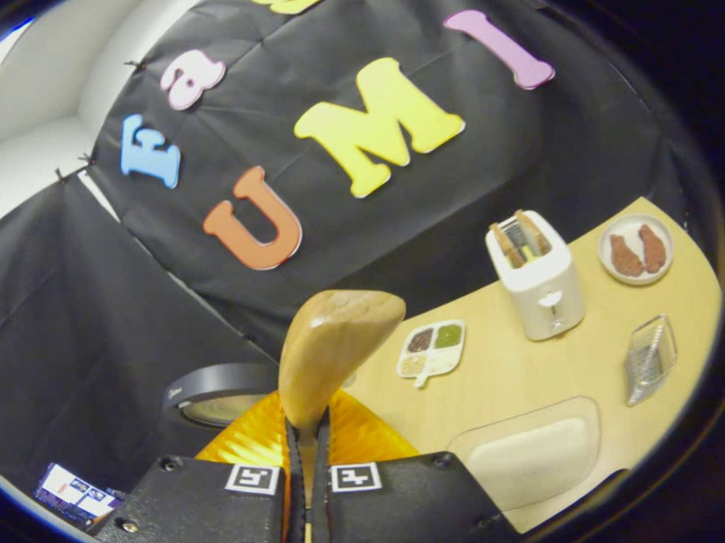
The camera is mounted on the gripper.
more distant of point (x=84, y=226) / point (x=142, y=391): Point (x=142, y=391).
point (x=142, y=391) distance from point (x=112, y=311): 412 mm.
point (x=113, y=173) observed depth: 730 mm.
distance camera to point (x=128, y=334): 752 mm.
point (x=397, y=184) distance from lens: 722 mm.
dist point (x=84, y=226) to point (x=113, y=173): 285 mm.
